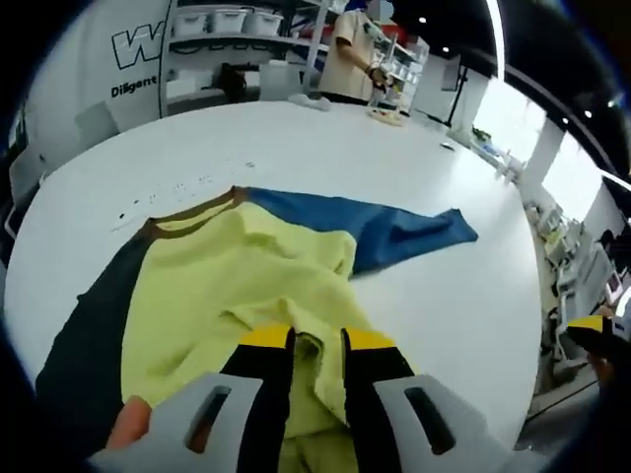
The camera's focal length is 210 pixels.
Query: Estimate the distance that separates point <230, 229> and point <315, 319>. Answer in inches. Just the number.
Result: 4.9
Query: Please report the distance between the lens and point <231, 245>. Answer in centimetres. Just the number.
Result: 19.3
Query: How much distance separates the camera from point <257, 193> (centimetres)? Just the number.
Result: 27.3
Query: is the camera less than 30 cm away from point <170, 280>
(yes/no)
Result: Yes.
